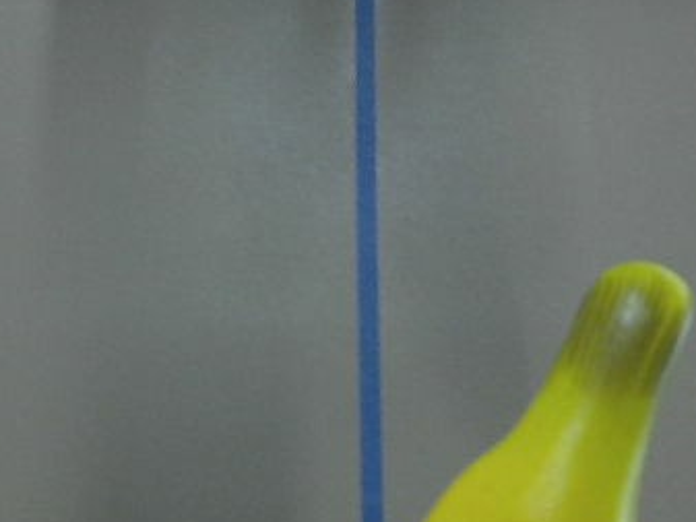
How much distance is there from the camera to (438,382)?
0.46m

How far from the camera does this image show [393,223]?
478mm

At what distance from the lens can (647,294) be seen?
139mm

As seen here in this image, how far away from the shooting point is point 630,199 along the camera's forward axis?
47.6cm

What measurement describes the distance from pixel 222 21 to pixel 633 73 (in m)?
0.22

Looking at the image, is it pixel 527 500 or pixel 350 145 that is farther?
pixel 350 145

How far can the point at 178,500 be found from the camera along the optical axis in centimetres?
44.7

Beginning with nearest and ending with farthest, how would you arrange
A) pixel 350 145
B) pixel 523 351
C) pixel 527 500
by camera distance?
1. pixel 527 500
2. pixel 523 351
3. pixel 350 145

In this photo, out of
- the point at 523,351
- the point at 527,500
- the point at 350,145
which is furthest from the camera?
the point at 350,145

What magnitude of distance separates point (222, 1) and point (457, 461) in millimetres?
272

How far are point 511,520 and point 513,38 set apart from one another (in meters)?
0.41

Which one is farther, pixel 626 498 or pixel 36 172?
pixel 36 172

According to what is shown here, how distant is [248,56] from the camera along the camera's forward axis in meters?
0.51

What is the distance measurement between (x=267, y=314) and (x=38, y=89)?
0.17m

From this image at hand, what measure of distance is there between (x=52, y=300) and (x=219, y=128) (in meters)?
0.12

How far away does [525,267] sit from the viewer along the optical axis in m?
0.47

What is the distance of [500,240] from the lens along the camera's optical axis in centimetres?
47.3

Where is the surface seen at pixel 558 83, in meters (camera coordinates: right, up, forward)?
(0.111, 0.094, 0.494)

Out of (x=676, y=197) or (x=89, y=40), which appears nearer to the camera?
(x=676, y=197)

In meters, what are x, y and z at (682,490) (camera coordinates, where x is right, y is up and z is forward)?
(0.154, -0.106, 0.438)

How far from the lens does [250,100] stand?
0.50 metres

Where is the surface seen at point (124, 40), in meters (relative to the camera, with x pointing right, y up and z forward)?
(-0.119, 0.118, 0.511)

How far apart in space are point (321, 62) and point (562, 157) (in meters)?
0.14
